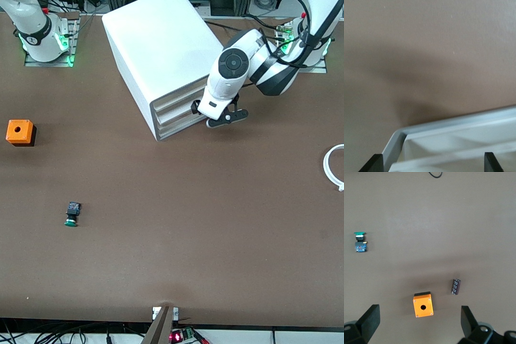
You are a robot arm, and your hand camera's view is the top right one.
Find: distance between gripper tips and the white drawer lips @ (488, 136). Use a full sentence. The distance from the fingertips to the white drawer lips @ (488, 136) is 10.0 centimetres.
